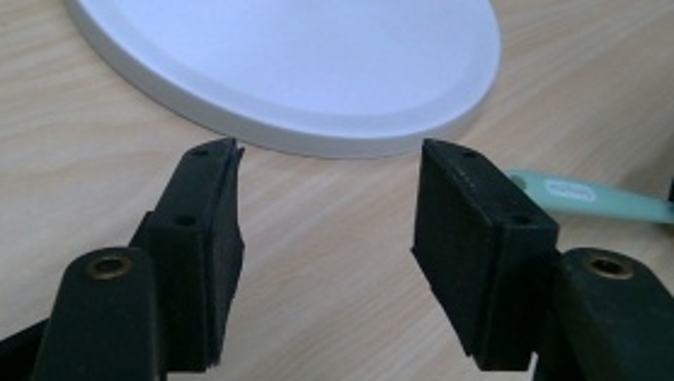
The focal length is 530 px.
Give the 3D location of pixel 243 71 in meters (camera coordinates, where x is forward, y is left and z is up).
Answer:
(0.193, 0.035, 0.044)

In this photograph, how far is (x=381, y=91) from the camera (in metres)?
0.215

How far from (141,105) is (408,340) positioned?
4.76 inches

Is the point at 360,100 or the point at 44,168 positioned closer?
the point at 44,168

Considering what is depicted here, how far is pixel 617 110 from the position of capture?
28.7 centimetres

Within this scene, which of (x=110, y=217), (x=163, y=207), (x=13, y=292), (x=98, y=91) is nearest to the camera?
(x=163, y=207)

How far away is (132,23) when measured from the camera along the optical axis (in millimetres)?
187

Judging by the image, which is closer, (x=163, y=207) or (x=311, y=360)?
(x=163, y=207)

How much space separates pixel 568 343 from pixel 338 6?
0.194m

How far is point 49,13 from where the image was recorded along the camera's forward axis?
191mm

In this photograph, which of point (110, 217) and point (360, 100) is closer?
point (110, 217)

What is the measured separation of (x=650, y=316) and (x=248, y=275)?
0.115m

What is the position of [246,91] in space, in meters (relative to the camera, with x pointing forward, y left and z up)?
(0.188, 0.033, 0.036)

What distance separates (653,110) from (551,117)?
0.258 ft

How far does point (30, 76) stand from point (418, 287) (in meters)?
0.151

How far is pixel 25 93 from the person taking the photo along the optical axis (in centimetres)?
16.8

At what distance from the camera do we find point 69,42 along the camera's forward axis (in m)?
0.186

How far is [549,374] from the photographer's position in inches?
3.07

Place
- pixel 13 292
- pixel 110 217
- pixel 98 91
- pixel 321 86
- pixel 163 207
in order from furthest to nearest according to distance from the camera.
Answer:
1. pixel 321 86
2. pixel 98 91
3. pixel 110 217
4. pixel 13 292
5. pixel 163 207

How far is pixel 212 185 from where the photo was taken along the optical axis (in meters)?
0.089

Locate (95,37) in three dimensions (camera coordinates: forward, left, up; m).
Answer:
(0.184, 0.088, 0.056)

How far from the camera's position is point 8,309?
0.131 meters

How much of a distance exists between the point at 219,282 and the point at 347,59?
0.153 m
